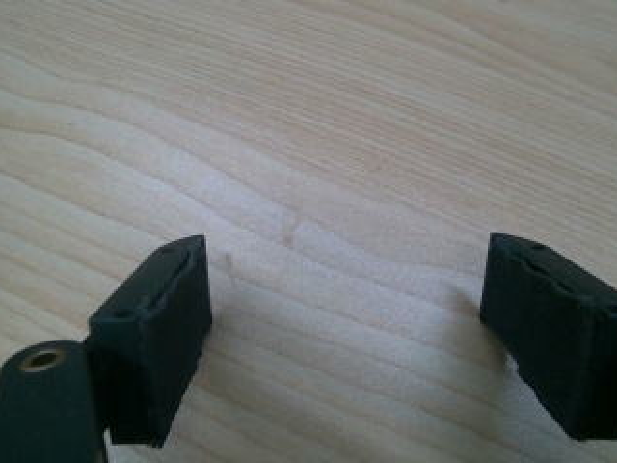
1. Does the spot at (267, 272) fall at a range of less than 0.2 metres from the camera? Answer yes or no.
Yes
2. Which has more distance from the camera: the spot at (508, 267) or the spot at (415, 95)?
Comparing the spot at (508, 267) and the spot at (415, 95), the more distant object is the spot at (415, 95).
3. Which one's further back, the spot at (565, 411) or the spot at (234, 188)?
Depth comparison of the spot at (565, 411) and the spot at (234, 188): the farther is the spot at (234, 188).
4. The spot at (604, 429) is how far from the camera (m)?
The estimated depth of the spot at (604, 429) from the camera is 0.066 metres.
